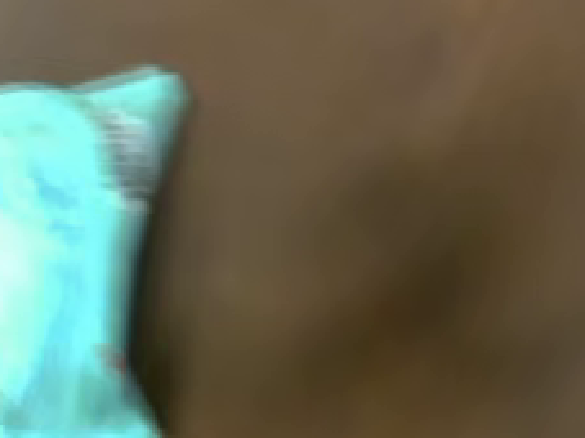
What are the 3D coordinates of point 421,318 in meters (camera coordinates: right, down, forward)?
(0.044, 0.036, 0.313)

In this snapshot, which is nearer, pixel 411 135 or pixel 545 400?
pixel 411 135

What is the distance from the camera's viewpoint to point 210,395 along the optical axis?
290mm

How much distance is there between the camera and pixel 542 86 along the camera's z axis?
314mm

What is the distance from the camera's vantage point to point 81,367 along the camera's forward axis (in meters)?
0.23

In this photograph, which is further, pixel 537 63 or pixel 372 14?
pixel 537 63

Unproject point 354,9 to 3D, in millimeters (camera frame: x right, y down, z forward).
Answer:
(18, -68, 285)

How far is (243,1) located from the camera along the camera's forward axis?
0.27m

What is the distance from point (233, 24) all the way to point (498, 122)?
0.10 meters

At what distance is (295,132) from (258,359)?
0.08 metres

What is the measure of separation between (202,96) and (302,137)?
37mm

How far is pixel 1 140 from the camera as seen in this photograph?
0.22 meters

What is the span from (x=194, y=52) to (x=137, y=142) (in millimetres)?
46

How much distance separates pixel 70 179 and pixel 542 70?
0.17 metres

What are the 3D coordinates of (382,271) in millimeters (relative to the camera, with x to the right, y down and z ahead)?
(30, 19, 304)

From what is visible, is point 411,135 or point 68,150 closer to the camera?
point 68,150

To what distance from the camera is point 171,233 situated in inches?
10.84

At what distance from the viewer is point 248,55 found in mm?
275

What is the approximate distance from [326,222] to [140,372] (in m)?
0.08

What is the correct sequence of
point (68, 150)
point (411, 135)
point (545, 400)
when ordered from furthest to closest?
point (545, 400) > point (411, 135) > point (68, 150)

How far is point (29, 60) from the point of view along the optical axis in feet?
0.82

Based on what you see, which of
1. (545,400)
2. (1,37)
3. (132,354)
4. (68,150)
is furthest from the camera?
(545,400)

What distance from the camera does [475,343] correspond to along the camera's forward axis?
32.3cm
